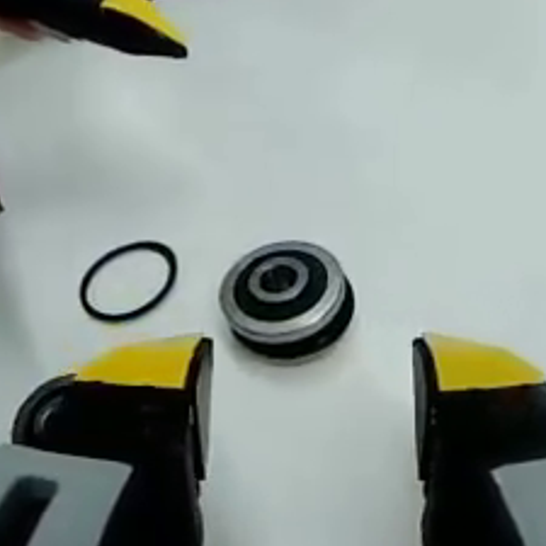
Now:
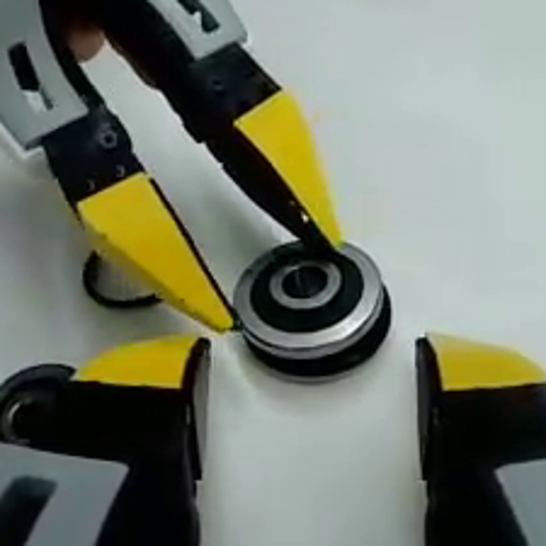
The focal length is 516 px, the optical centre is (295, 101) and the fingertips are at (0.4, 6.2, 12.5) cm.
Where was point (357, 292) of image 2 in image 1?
[323, 284]
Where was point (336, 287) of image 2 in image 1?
[304, 281]
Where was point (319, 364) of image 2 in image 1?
[292, 348]
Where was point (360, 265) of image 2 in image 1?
[323, 261]
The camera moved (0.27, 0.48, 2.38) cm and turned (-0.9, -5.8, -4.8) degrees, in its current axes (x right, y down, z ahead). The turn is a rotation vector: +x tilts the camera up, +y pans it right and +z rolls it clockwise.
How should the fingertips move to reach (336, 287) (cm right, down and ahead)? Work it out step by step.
In image 1: (304, 281)
Lens distortion: small
With the camera's turn undone = (304, 281) rotated by (0.9, 5.8, 4.8) degrees = (341, 275)
Parallax in y = 275 - 287 = -12 px
Pixels from centre = 275 - 101 = 174 px
Depth = (focal length * move down - pixels from centre * move ahead) / parallax = (516 * 0.48 - 174 * 2.38) / (-12) = (247.68 - 414.12) / (-12) = -166.44 / (-12) = 13.9 cm
Right of the camera ~ 1.2 cm
Down from the camera ~ 5.2 cm
Offset = (right, down, depth) - fingertips = (1.2, 5.2, 13.9) - (0.4, 6.2, 12.5) = (0.8, -1.0, 1.4) cm
Is that point where the fingertips would close? maybe
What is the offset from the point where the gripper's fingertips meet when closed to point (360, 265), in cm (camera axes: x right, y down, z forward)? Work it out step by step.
In image 1: (323, 261)
Lens distortion: small
With the camera's turn undone = (323, 261) rotated by (0.9, 5.8, 4.8) degrees = (362, 258)
Parallax in y = 258 - 265 = -7 px, too small to triangulate
Depth by eye ~ 13.9 cm
Right of the camera ~ 1.8 cm
Down from the camera ~ 4.6 cm
Offset = (right, down, depth) - fingertips = (1.8, 4.6, 13.9) - (0.4, 6.2, 12.5) = (1.4, -1.6, 1.4) cm
Is that point where the fingertips would close? maybe
